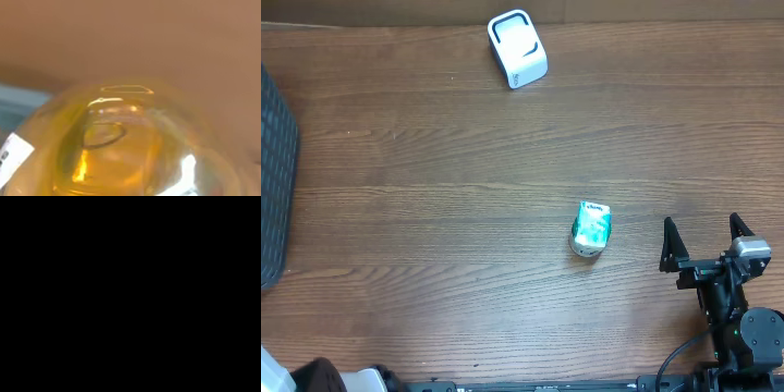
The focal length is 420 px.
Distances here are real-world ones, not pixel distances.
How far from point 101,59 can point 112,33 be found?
5.6cm

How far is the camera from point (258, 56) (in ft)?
1.765

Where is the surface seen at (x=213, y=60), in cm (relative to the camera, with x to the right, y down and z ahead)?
(10.9, -5.0, 55.9)

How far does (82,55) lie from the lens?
0.611 meters

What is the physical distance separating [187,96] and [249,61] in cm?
10.9

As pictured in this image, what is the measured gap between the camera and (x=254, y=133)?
647mm

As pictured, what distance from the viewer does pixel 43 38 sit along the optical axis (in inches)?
23.86

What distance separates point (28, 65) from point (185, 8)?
281 mm

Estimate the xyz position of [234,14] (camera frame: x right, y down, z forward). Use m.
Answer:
(0.124, -0.100, 0.499)

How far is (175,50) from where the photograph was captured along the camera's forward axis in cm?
56.3

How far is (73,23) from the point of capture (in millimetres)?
569

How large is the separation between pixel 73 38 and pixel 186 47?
162mm

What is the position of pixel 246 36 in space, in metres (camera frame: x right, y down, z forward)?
(0.142, -0.076, 0.519)

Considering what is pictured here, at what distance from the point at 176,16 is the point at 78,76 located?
202 millimetres

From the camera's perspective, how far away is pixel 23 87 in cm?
70.0

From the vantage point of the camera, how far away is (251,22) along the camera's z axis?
1.647 ft

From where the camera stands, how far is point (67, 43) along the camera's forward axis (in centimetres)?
60.0

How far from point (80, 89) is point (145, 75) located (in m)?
0.117
